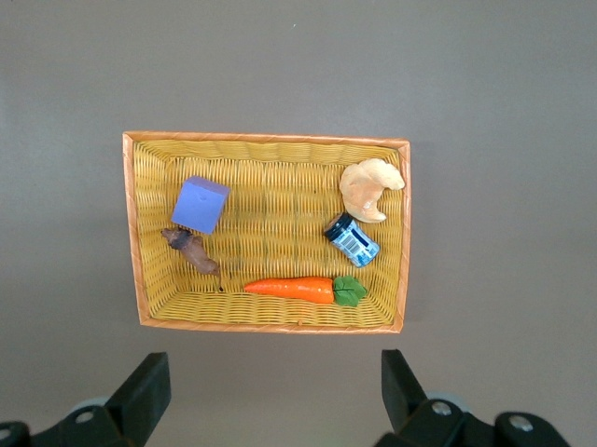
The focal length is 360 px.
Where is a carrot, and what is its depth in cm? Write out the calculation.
Location: (315, 289)
Edge pixels: (245, 291), (366, 291)
Apparent size = 366 - 245 = 121 px
Real size ≈ 19.0 cm
Distance = focal length × real size / apparent size = 360 × 19.0 / 121 = 56.5 cm
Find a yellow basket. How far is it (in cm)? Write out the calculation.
Location: (283, 177)
Edge pixels: (130, 229), (410, 237)
Apparent size = √((410 - 130)² + (237 - 229)²) = 280 px
Real size ≈ 39.7 cm
Distance = focal length × real size / apparent size = 360 × 39.7 / 280 = 51.0 cm
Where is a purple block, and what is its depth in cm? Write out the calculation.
Location: (201, 197)
Edge pixels: (191, 228), (208, 180)
Apparent size = √((208 - 191)² + (228 - 180)²) = 51 px
Real size ≈ 7.5 cm
Distance = focal length × real size / apparent size = 360 × 7.5 / 51 = 52.9 cm
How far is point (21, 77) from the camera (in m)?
0.538
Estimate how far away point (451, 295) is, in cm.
59.4
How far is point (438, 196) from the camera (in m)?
0.568
